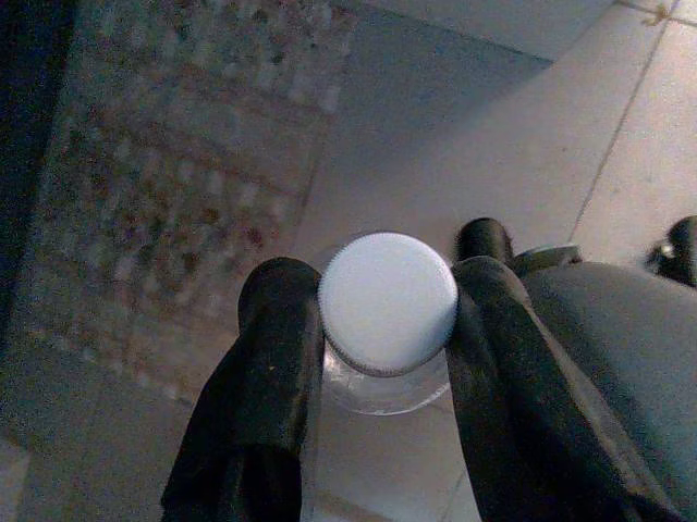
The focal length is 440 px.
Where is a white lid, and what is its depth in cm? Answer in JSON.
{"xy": [388, 290], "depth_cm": 8.6}
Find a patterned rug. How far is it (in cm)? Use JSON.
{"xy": [197, 106], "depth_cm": 62.6}
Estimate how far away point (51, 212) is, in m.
0.680
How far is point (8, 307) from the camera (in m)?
0.705
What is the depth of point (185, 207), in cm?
64.9
